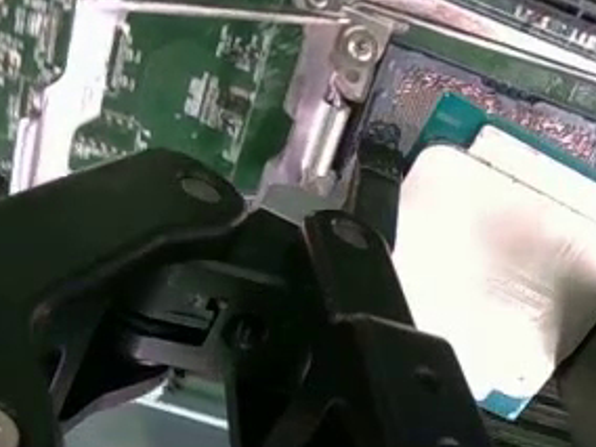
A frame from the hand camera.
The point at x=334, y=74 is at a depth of 18.7 centimeters.
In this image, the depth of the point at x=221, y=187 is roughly 11.0 centimeters.
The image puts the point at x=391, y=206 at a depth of 12.6 centimeters.
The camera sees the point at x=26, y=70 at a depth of 20.7 centimeters.
